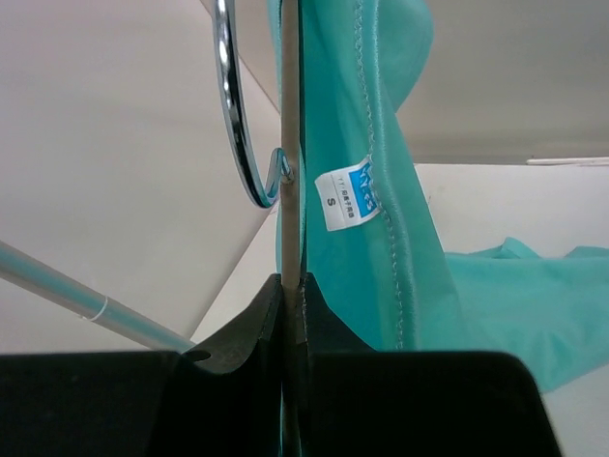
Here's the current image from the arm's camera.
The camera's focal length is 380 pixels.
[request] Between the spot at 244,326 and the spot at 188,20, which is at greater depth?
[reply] the spot at 188,20
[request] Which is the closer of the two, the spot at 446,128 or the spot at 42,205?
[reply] the spot at 42,205
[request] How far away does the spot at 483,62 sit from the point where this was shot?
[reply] about 0.437 m
